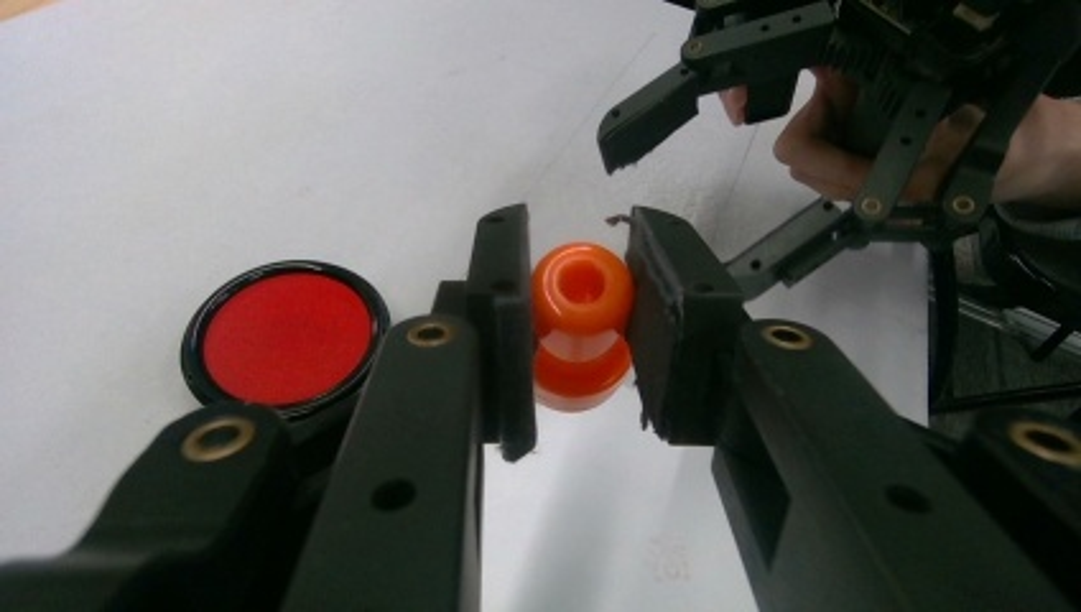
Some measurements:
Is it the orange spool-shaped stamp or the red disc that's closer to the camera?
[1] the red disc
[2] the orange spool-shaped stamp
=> [2] the orange spool-shaped stamp
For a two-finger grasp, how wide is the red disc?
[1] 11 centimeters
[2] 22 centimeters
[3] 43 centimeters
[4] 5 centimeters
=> [4] 5 centimeters
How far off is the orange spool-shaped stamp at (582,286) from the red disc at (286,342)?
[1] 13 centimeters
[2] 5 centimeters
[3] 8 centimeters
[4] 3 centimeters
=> [1] 13 centimeters
